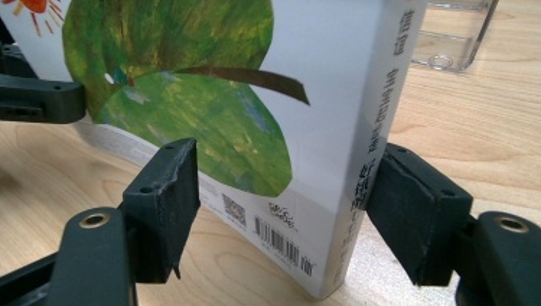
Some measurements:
The depth of point <339, 165> is 2.8 inches.
Relative to point <204, 10>, point <463, 15> is further back by 7.9 inches.
Between point <458, 224> and point <29, 240>, the object deeper in the scene is point <29, 240>.
The estimated depth of point <147, 90> from the camera is 4.7 inches.
Measured from the camera, point <391, 149> is 3.5 inches away.
